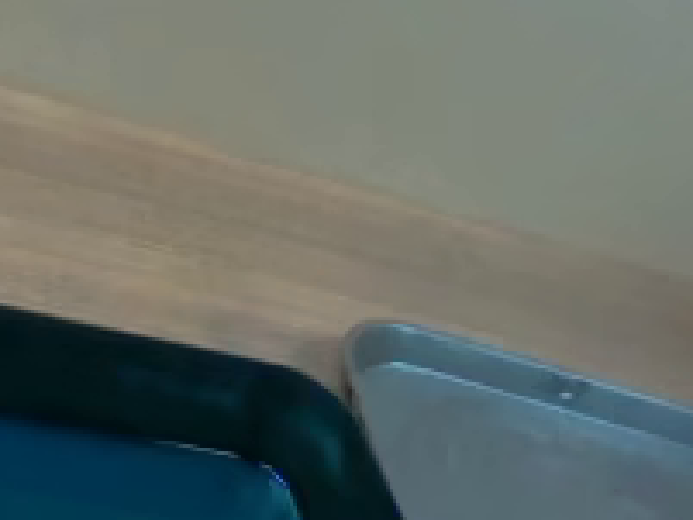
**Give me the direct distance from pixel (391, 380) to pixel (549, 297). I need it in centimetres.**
20.2cm

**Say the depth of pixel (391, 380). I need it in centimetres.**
51.1cm

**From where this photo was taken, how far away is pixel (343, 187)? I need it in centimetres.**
68.6cm

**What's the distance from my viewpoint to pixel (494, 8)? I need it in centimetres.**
65.6cm

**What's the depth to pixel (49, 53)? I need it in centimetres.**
59.0cm

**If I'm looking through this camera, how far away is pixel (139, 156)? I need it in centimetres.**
59.6cm

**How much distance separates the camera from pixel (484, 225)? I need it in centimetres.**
74.1cm

